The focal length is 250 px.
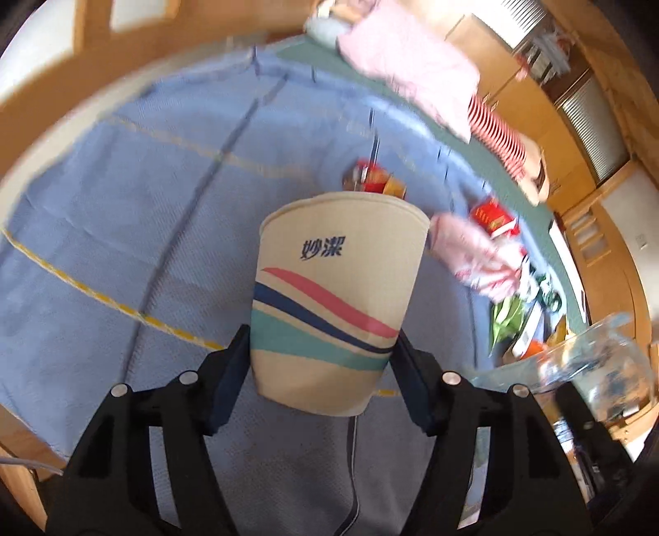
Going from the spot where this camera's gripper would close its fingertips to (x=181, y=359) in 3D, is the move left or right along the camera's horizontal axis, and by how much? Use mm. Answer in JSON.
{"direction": "left", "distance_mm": 82}

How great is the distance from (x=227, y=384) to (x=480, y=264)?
11.17 inches

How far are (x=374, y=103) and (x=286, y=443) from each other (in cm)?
52.3

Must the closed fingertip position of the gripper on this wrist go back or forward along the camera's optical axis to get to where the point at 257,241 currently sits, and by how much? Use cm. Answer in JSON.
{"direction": "forward", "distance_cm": 5.4}

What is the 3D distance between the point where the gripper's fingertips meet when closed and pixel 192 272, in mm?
92

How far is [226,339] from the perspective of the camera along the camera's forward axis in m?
0.146

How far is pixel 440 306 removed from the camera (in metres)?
0.242

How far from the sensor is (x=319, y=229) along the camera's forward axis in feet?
0.311

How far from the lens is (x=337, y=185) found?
250 mm

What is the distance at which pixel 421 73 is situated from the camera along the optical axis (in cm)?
52.2

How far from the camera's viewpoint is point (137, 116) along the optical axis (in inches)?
7.18

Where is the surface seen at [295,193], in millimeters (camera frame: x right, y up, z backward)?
(-22, 65, -221)

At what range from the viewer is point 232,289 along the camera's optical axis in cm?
16.1

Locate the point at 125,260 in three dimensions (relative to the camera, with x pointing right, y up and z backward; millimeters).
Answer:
(-131, 3, -134)

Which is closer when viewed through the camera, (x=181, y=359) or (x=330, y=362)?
(x=330, y=362)

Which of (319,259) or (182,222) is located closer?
(319,259)

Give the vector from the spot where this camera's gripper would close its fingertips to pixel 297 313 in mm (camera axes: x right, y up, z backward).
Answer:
(-8, 17, 38)

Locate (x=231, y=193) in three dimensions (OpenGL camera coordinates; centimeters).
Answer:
(-7.2, 5.8, -19.2)

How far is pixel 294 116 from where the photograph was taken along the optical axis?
0.277 metres

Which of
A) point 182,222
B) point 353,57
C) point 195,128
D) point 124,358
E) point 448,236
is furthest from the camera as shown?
point 353,57

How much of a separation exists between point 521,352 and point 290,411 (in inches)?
11.53

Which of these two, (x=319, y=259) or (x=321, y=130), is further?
(x=321, y=130)

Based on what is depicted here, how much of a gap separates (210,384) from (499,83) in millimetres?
1520

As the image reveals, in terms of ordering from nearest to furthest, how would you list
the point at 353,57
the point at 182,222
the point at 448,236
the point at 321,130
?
the point at 182,222, the point at 448,236, the point at 321,130, the point at 353,57

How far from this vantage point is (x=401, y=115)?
43.0cm

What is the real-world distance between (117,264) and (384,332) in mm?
166

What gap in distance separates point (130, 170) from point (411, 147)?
0.406 metres
